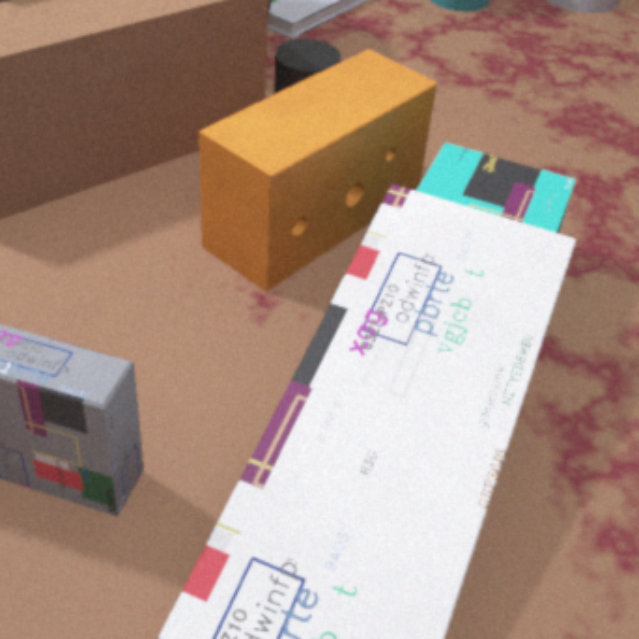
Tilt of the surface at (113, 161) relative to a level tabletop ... 90°
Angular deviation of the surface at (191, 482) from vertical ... 90°
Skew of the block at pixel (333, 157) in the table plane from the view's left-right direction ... 47°
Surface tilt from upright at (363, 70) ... 90°
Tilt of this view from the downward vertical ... 46°
